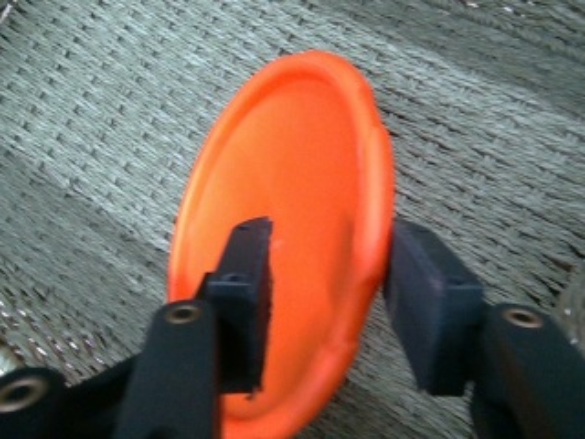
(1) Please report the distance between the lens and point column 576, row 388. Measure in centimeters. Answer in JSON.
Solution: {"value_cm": 5.2}
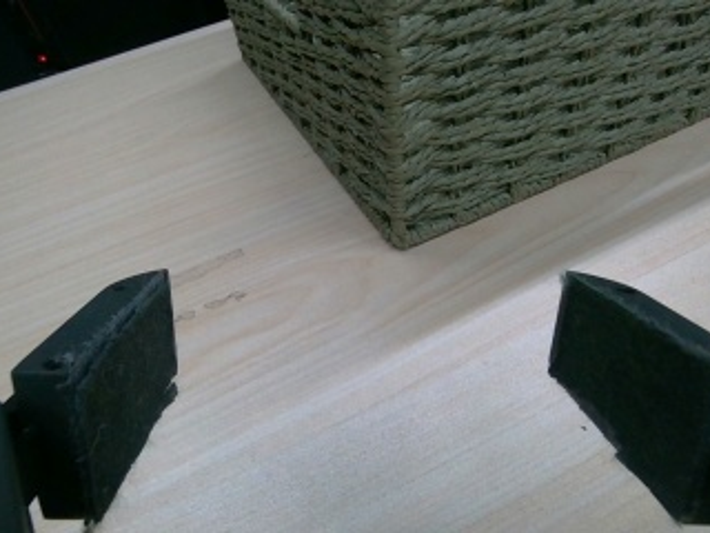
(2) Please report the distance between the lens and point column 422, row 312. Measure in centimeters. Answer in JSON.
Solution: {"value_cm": 19.6}
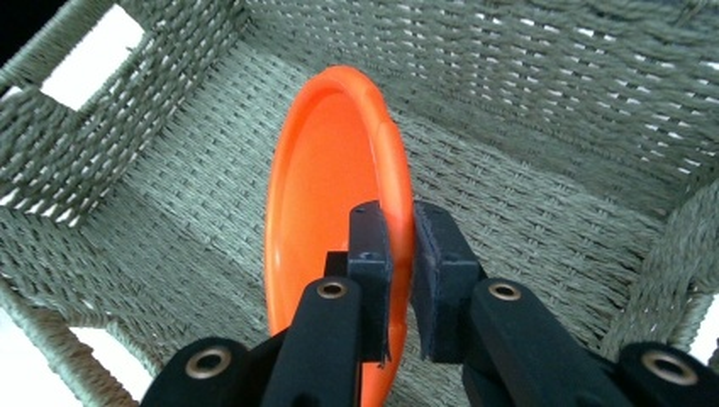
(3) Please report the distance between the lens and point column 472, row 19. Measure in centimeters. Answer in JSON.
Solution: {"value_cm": 21.1}
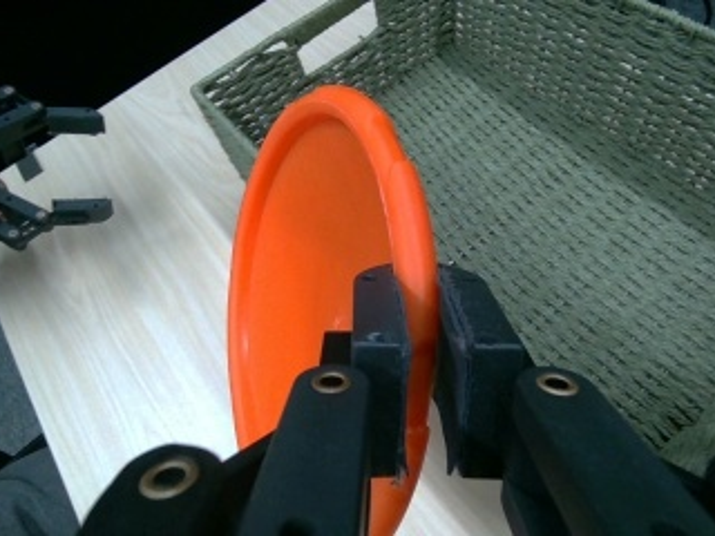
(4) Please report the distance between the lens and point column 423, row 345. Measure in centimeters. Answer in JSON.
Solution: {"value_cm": 8.9}
